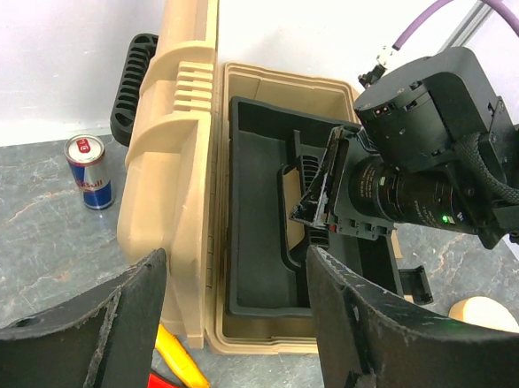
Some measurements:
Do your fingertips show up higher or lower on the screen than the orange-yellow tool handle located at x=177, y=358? higher
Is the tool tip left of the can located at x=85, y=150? no
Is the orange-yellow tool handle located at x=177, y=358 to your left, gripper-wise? yes
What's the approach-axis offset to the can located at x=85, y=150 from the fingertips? roughly 29.4 centimetres
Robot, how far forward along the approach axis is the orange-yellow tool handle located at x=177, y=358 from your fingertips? roughly 7.4 centimetres
